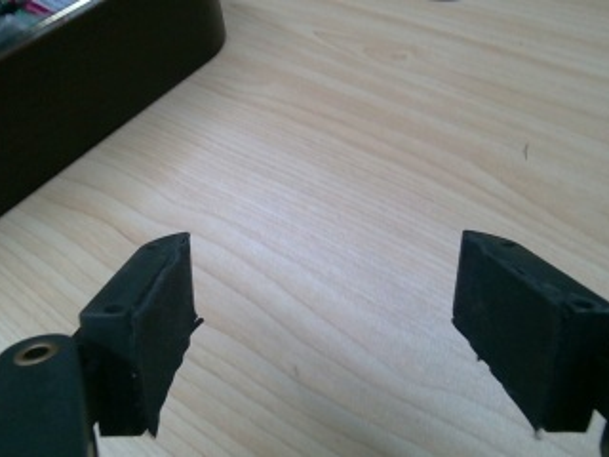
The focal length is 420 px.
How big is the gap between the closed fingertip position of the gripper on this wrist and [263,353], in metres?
0.066

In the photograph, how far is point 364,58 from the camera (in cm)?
26.4

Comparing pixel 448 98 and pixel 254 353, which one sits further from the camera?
pixel 448 98

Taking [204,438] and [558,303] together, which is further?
[204,438]

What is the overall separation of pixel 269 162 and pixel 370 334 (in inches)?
4.04

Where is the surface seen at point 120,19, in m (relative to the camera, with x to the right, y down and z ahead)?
(-0.092, -0.105, 0.203)

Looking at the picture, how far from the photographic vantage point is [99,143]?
228mm

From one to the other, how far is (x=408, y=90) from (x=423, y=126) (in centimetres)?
3.1

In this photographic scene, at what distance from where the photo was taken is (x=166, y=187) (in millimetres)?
209

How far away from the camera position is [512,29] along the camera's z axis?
0.276m

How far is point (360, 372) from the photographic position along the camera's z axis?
0.507ft

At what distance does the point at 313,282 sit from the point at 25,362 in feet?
0.410

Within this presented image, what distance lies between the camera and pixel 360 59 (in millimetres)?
263

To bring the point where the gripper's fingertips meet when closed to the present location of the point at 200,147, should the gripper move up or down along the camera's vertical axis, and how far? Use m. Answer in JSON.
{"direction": "up", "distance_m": 0.051}

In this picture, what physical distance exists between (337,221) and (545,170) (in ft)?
0.352

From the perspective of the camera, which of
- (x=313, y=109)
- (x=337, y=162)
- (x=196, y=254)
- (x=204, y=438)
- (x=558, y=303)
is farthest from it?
(x=313, y=109)

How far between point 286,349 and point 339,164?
99mm

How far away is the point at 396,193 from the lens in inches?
7.96

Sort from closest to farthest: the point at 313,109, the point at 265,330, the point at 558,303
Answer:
1. the point at 558,303
2. the point at 265,330
3. the point at 313,109

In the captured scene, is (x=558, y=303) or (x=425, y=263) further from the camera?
(x=425, y=263)

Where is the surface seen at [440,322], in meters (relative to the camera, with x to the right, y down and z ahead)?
(0.053, 0.037, 0.165)

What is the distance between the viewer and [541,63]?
255mm

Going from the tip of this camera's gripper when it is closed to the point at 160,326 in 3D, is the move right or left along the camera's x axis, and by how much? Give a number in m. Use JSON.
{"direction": "left", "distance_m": 0.031}

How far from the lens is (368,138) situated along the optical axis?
22.4 centimetres

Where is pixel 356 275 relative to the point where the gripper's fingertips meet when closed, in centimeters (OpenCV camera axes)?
(1.8, 1.3, 6.5)

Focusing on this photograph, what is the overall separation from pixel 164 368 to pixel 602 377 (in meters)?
0.076

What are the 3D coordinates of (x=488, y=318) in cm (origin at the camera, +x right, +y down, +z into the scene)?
(3.8, 1.9, 8.8)
